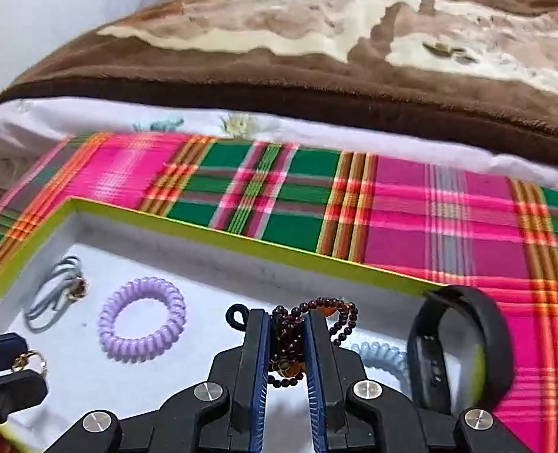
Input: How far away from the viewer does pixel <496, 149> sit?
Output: 34.4 cm.
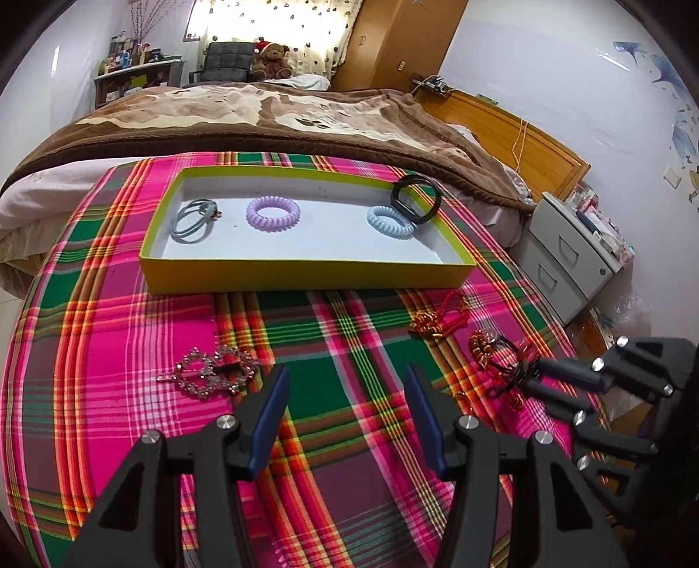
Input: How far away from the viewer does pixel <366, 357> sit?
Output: 17.5 cm.
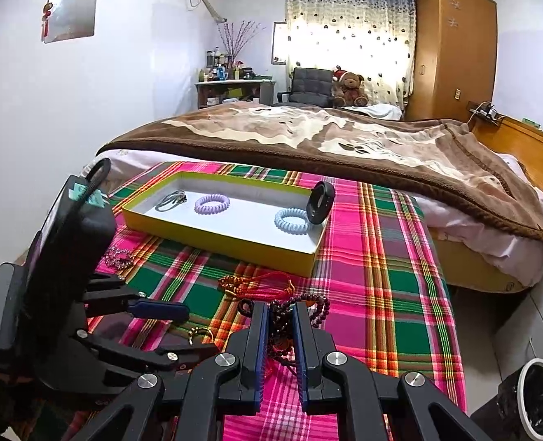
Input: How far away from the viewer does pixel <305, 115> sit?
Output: 143.0 cm.
